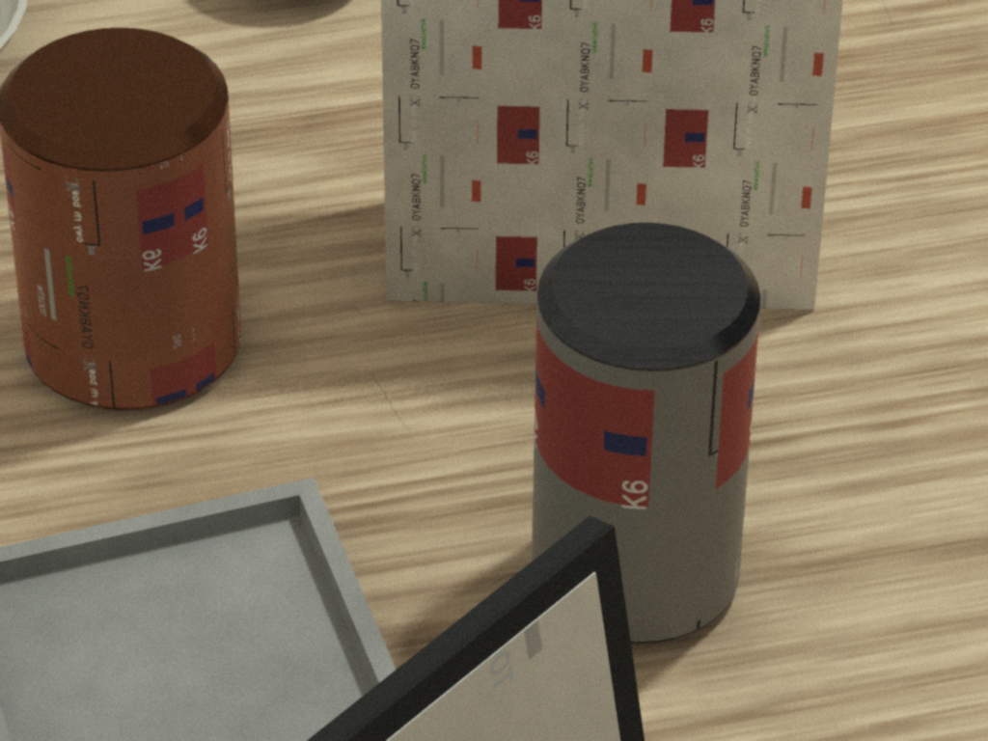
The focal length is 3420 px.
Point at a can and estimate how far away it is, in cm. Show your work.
Pixel: (648, 414)
Edges: (534, 426), (750, 439)
Span in pixels = √((750 − 534)² + (439 − 426)²) = 216 px
Real span ≈ 6.5 cm
Depth = focal length × real span ÷ span in pixels = 3420 × 6.5 ÷ 216 = 102.9 cm
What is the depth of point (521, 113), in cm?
113.3
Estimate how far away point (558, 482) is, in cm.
103.4
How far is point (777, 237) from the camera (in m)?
1.166
